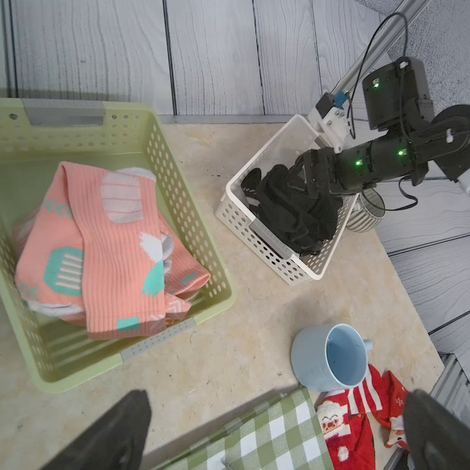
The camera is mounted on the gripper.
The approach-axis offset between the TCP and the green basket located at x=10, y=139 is 26.9 centimetres.
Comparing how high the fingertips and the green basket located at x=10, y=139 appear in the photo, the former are lower.
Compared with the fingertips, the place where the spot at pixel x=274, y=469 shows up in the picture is lower.
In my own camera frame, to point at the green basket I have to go up.
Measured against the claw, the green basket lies left.
